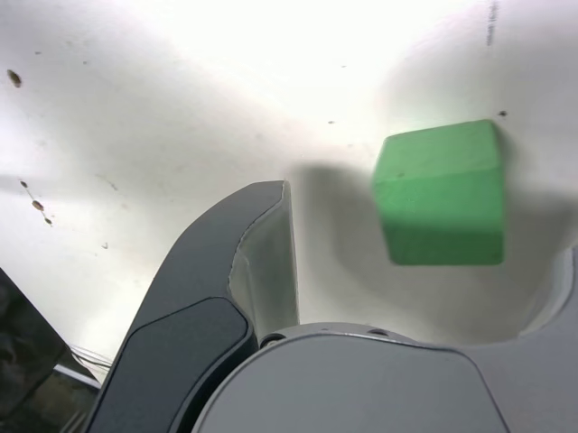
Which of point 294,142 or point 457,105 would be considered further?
point 294,142

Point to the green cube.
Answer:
[440, 191]

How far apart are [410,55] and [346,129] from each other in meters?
0.039

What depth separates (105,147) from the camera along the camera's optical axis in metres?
0.222

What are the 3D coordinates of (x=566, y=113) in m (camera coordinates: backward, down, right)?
(-0.124, -0.037, 0.100)

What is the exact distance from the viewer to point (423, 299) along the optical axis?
0.658ft

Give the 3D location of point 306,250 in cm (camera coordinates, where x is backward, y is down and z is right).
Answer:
(-21.1, 2.0, 1.2)

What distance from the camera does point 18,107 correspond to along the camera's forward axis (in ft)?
0.753

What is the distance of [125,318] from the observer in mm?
365

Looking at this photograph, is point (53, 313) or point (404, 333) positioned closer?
point (404, 333)

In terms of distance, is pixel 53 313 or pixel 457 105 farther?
pixel 53 313

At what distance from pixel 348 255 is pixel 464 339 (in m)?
0.087

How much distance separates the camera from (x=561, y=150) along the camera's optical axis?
132mm

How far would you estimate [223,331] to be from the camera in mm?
68

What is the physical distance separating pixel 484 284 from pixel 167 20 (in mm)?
199

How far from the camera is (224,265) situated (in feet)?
0.274

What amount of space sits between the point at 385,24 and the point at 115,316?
371mm

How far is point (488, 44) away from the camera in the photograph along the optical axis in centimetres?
12.1
